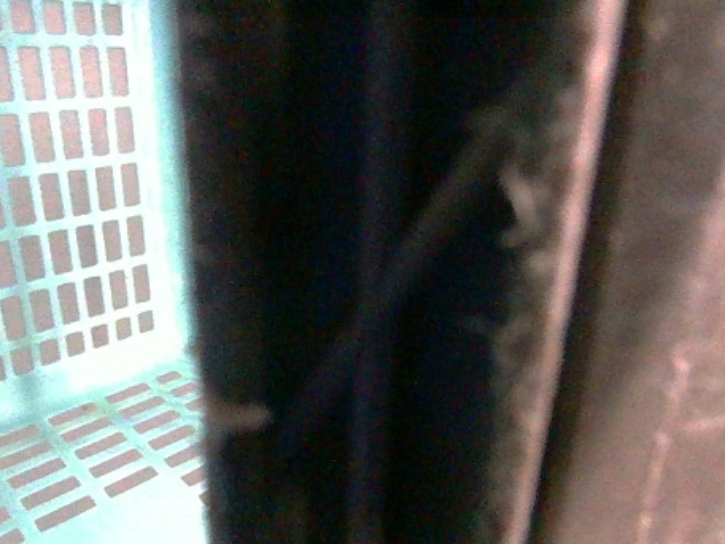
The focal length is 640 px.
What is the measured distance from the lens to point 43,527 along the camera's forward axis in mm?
238

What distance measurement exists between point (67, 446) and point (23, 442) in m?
0.020

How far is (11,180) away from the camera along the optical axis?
0.884 ft

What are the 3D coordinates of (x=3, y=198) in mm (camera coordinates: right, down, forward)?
(-153, -31, 268)

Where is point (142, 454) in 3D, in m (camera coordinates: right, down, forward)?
(-0.100, 0.083, 0.280)

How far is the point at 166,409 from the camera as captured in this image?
12.14 inches

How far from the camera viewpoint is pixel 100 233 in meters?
0.302

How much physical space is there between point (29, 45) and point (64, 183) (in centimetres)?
5.8

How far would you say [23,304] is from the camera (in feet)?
0.929

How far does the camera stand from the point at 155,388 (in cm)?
32.1

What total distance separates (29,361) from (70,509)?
78 mm

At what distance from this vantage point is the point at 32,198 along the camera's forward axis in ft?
0.908

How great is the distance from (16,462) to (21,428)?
24 mm

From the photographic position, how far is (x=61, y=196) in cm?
28.5

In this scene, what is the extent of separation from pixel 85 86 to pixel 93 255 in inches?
3.00

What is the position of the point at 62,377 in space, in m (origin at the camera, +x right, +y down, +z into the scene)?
(-0.146, 0.051, 0.302)

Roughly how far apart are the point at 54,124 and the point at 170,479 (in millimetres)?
162

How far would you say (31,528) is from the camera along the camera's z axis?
0.777 ft
